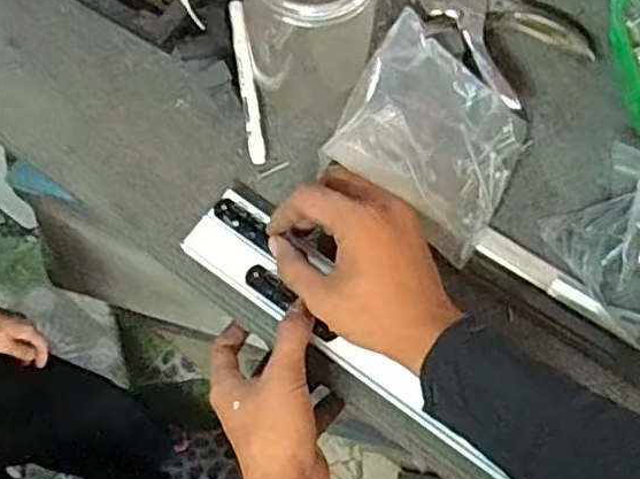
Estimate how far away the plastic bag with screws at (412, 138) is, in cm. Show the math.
Endpoints: (358, 81), (502, 201)
True size ~ 13.9 cm
Apparent size = sqrt((502 - 358)**2 + (201 - 81)**2) = 187 px
Focal length ~ 720 px
Distance = focal length * true size / apparent size = 720 * 13.9 / 187 = 53.5 cm
